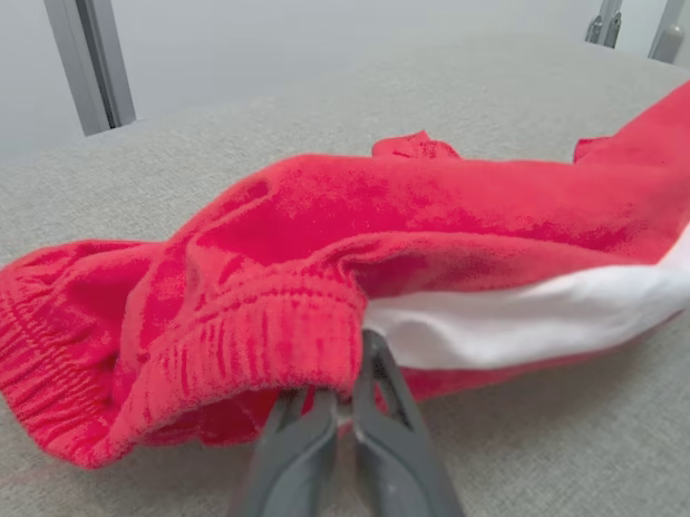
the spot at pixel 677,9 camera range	1.040 m.
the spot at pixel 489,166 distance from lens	0.163 m.
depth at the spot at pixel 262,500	0.066 m.
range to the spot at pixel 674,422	0.177 m.
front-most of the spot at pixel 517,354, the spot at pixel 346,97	The spot at pixel 517,354.
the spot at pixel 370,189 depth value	0.146 m.
